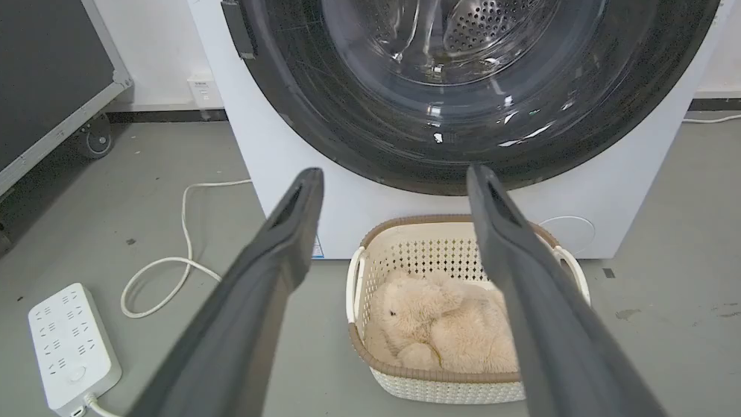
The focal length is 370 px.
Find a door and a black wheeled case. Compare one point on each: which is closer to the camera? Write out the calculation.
Door: at (288, 69), depth ≈ 41.9 cm
Black wheeled case: at (4, 46), depth ≈ 74.3 cm
Comparison: 41.9 < 74.3
Closer to the camera: door
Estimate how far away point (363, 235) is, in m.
0.630
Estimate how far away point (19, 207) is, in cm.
91.6
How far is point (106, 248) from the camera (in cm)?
78.0
